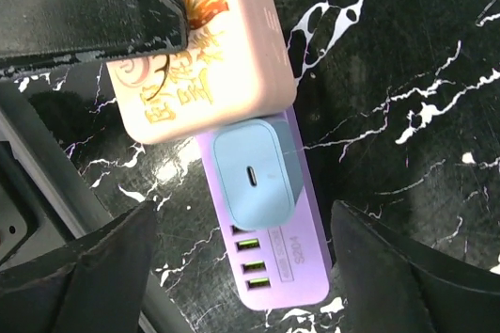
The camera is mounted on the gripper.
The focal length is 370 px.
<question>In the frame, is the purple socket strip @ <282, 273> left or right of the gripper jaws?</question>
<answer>right</answer>
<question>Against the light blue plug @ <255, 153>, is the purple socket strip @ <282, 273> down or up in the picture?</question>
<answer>down</answer>
